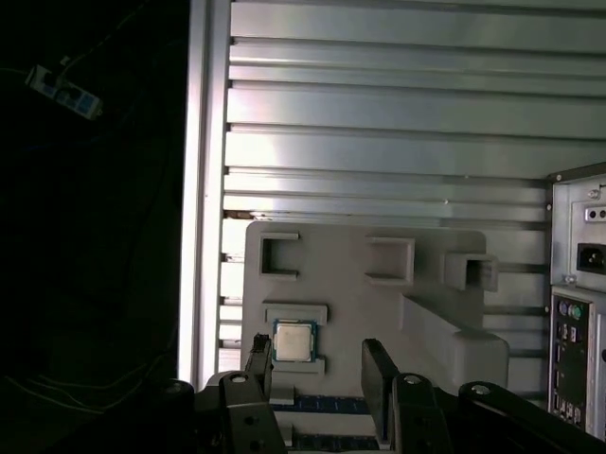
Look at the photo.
### distance the spot at pixel [192, 52] and the spot at pixel [417, 377]
Use cm.
33.8

### Estimate how far from the lens the spot at pixel [146, 333] is. Use cm.
116.8

### Can you see whether the spot at pixel [508, 42] or the spot at pixel [417, 377] is farther from the camera?
spot at pixel [508, 42]

### What's the length of the vector from the spot at pixel [508, 42] to the spot at pixel [276, 135] (cm)?
23.3

### The spot at pixel [276, 135] is how far from the camera (cm)?
34.3

### Quick one: depth of the spot at pixel [377, 404] (cm)?
11.9

### How far off is the spot at pixel [146, 333] from the spot at pixel [377, 404] (cm)?
119.8

### From where this photo was taken, how far away is the spot at pixel [187, 367] (cm)?
34.1

